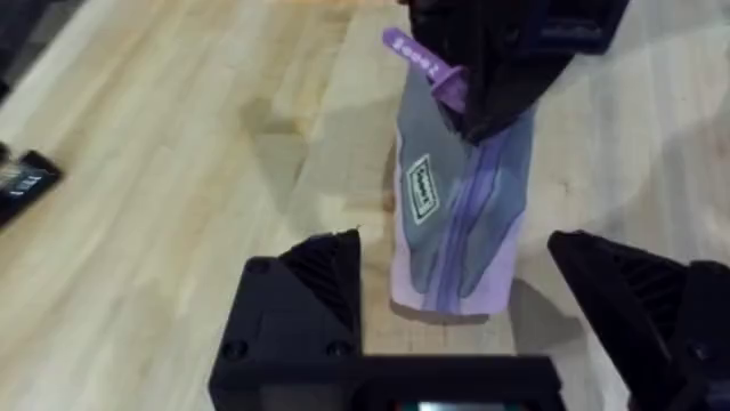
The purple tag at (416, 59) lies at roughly 6.3 in from the camera.
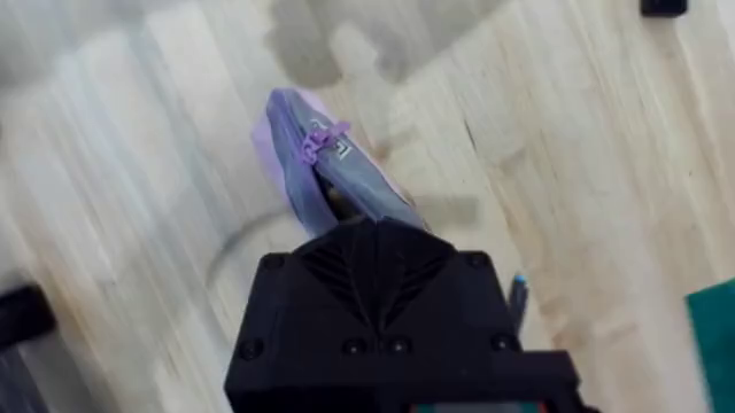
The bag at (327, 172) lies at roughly 11.3 in from the camera.
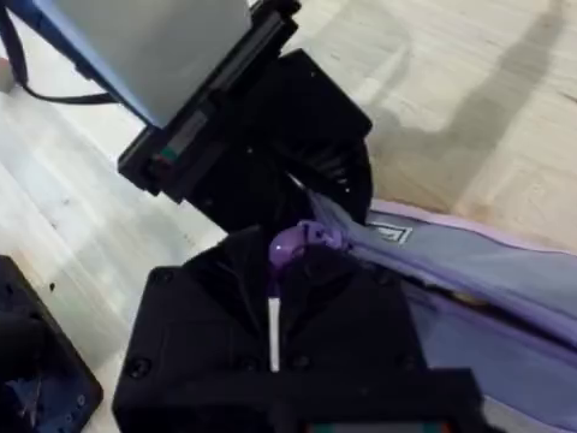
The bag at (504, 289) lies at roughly 9.4 in from the camera.
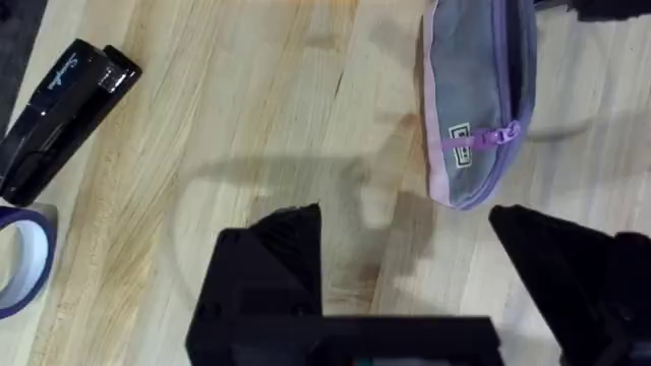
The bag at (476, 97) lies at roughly 12.3 in from the camera.
